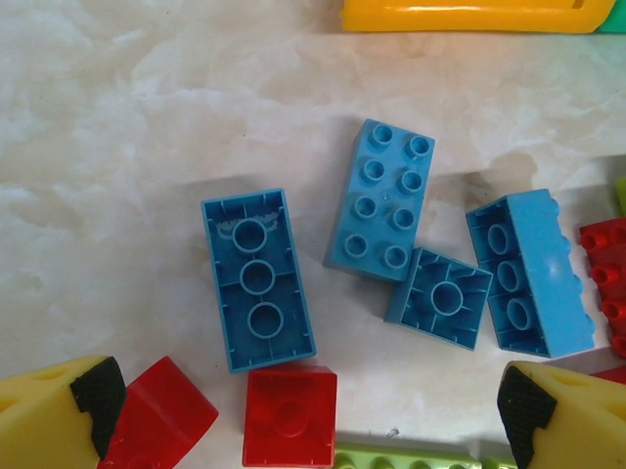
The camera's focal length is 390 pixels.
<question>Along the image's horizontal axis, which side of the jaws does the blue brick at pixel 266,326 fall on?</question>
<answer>left</answer>
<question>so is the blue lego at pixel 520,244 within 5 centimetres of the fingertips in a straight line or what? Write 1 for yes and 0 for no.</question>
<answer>0</answer>
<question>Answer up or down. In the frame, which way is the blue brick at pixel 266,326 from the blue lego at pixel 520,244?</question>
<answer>down</answer>
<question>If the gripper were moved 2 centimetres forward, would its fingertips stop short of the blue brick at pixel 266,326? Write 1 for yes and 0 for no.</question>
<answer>1</answer>
